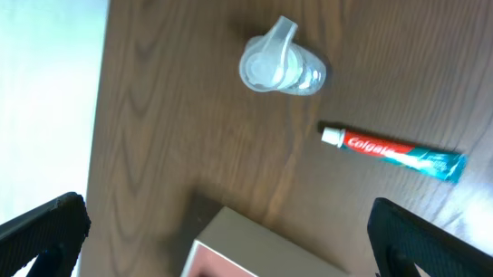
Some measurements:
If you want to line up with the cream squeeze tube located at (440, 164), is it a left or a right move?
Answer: right
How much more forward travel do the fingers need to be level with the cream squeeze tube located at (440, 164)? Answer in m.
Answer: 0.189
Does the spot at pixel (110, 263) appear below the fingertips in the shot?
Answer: yes
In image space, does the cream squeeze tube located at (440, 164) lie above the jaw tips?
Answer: yes
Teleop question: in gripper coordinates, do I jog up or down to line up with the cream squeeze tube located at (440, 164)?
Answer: down
